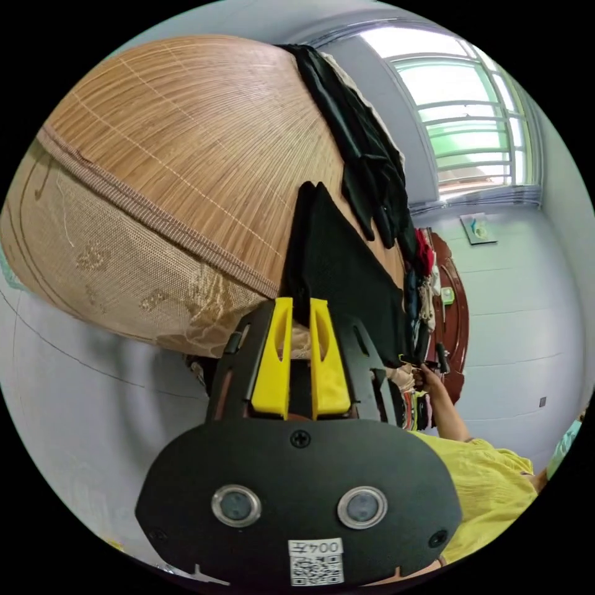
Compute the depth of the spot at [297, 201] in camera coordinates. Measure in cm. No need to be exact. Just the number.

32

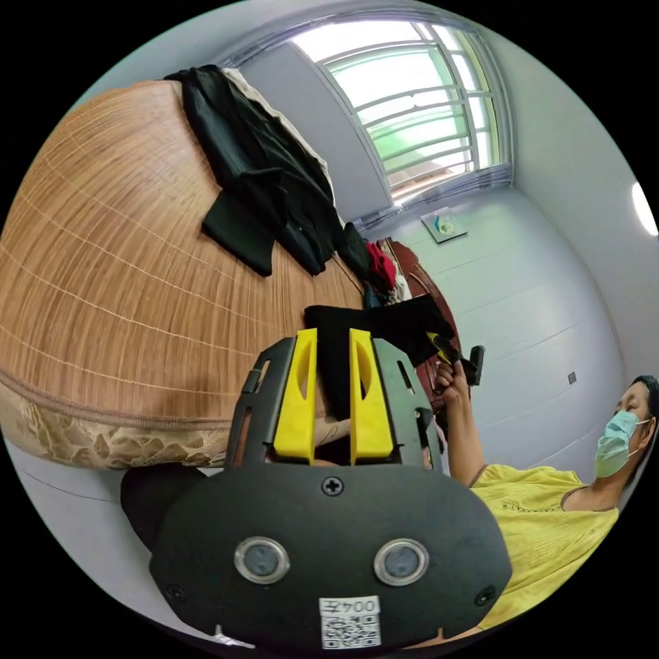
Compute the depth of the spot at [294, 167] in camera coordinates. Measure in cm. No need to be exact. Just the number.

61

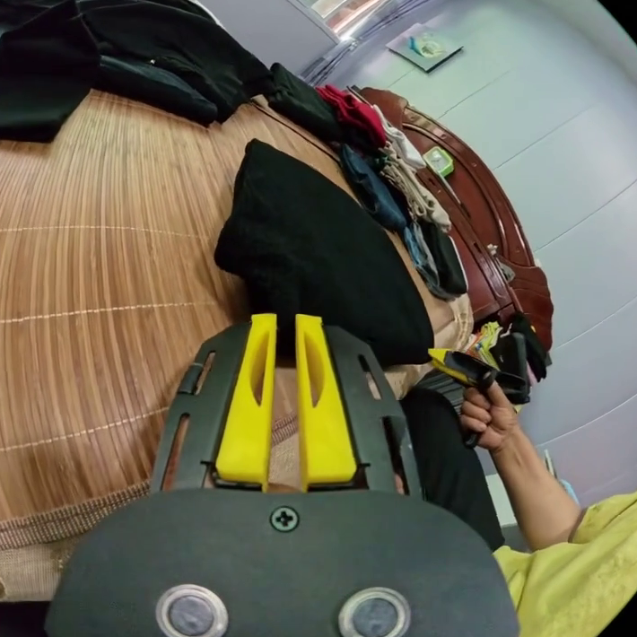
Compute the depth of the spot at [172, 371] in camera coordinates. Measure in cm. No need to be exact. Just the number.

17

